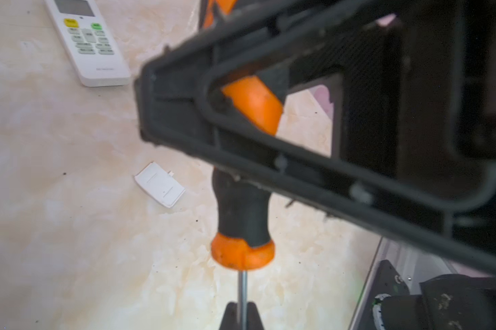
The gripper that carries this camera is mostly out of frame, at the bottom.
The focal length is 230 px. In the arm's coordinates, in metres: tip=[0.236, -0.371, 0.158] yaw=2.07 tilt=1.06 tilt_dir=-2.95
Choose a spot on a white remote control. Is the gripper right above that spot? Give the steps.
White remote control: at (79, 24)
Going straight down, the gripper lands at: (158, 320)
Offset right in the picture ≈ -0.143 m
Offset up in the picture ≈ 0.287 m
Picture right, in the arm's axes = (cos(yaw), sin(yaw)) = (cos(2.07), sin(2.07)) = (-0.479, 0.878)
Picture up, in the arm's axes = (-sin(yaw), cos(yaw)) = (-0.878, -0.479)
Move = offset right × picture right + offset up × picture up = -0.143 × (-0.479, 0.878) + 0.287 × (-0.878, -0.479) = (-0.183, -0.263) m
New position = tip + move = (0.236, -0.371) + (-0.183, -0.263) = (0.053, -0.634) m
Distance to move = √((-0.183)² + (-0.263)²) = 0.320 m
Lined up (within 0.02 m)? 0.320 ≥ 0.02, so no
